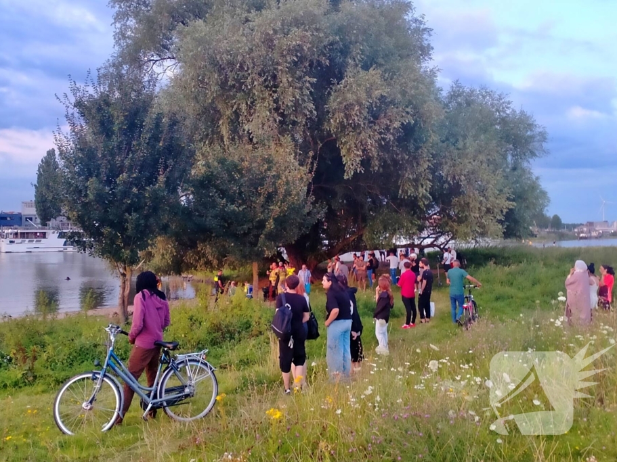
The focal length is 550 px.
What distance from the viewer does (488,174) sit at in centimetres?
2249

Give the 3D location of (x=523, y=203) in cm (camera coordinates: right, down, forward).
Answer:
(1162, -150, 2984)

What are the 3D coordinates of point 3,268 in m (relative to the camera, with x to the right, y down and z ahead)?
(-30.36, 3.77, 53.77)

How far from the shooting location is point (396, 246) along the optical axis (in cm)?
2601

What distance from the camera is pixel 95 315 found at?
54.7ft

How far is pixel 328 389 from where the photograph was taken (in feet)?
18.7

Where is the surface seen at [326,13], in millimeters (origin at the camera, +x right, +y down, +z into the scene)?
(658, -8165, 20548)

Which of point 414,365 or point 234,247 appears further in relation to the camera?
point 234,247

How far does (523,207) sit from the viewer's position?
29.9m

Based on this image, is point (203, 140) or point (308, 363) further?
point (203, 140)

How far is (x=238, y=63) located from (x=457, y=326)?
1142 centimetres

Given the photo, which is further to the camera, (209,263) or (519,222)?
(519,222)

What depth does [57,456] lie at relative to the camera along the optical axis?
527cm

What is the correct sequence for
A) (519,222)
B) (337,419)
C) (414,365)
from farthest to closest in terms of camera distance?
(519,222)
(414,365)
(337,419)

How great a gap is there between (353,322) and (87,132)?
32.1ft

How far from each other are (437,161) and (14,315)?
1765 cm

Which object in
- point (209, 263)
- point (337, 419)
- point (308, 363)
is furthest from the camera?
point (209, 263)

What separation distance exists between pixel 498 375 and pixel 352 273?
17.0 m

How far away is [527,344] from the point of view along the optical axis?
737 centimetres

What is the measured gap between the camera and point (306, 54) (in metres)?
18.6

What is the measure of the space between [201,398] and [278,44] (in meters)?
14.4

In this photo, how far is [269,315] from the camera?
42.4 feet

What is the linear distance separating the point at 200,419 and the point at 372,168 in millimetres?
15556
